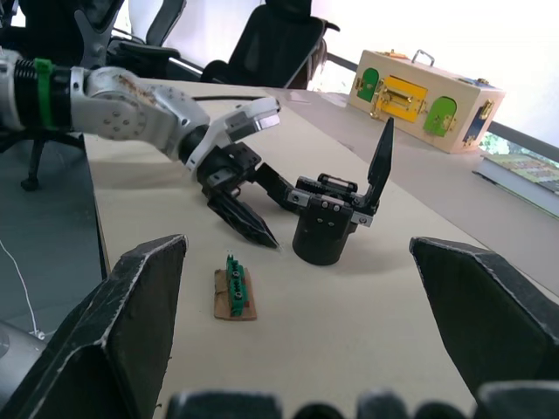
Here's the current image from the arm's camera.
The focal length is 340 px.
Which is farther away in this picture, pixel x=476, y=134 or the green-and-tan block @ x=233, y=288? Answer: pixel x=476, y=134
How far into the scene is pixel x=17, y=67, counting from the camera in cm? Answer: 28.9
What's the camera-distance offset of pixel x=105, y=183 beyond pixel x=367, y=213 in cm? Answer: 6.1
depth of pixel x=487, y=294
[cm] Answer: 7.0
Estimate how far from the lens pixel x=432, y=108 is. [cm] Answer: 71.4
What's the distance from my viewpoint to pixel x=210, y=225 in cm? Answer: 32.2
